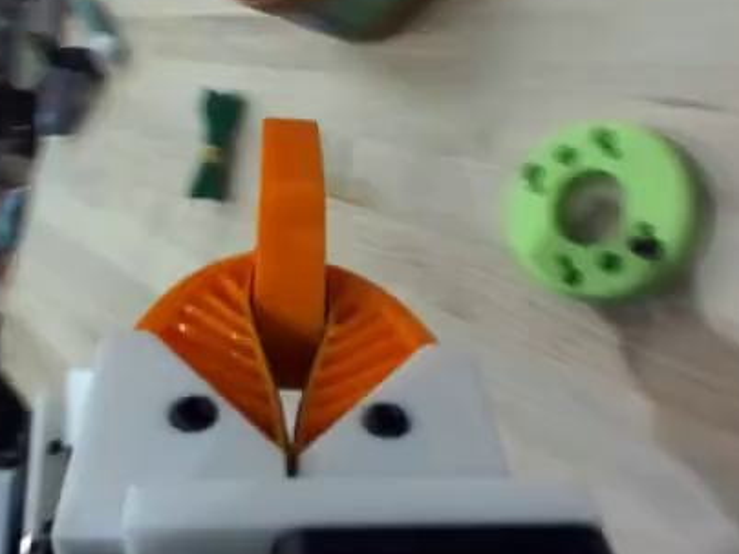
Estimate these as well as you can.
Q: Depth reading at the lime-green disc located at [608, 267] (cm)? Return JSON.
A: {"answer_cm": 32.1}
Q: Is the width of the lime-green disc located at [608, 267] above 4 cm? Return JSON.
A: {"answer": true}
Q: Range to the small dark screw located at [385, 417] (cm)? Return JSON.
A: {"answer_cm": 12.2}
